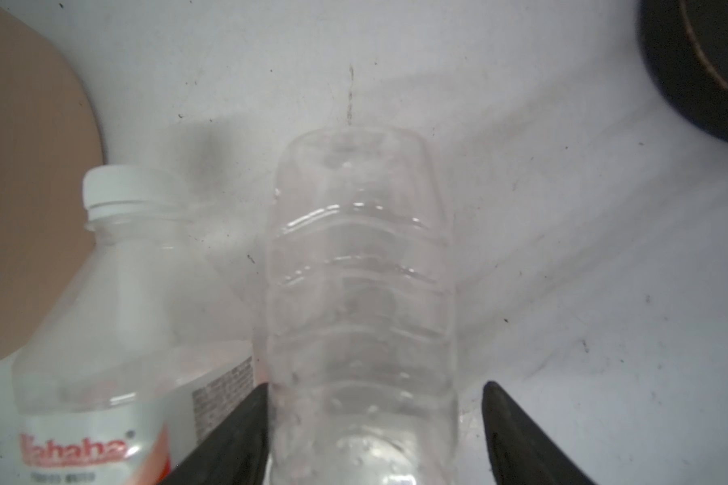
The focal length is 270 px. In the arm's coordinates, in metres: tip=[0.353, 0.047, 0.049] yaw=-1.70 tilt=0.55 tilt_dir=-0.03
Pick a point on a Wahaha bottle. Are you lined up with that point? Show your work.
Wahaha bottle: at (117, 420)
Where the gripper would land: (385, 361)
Offset right in the picture ≈ -0.067 m
Offset up in the picture ≈ 0.004 m
Picture right, in the arm's axes = (cos(yaw), sin(yaw)) = (cos(-1.70), sin(-1.70)) = (-0.129, -0.992)
Picture up, in the arm's axes = (-sin(yaw), cos(yaw)) = (0.992, -0.129)
Move = offset right * picture right + offset up * picture up = -0.067 * (-0.129, -0.992) + 0.004 * (0.992, -0.129) = (0.013, 0.066) m
New position = tip + move = (0.353, 0.047) + (0.013, 0.066) = (0.366, 0.113) m
Length of the move = sqrt(0.013^2 + 0.066^2) = 0.067 m
Lined up (within 0.02 m)? 0.067 >= 0.02, so no
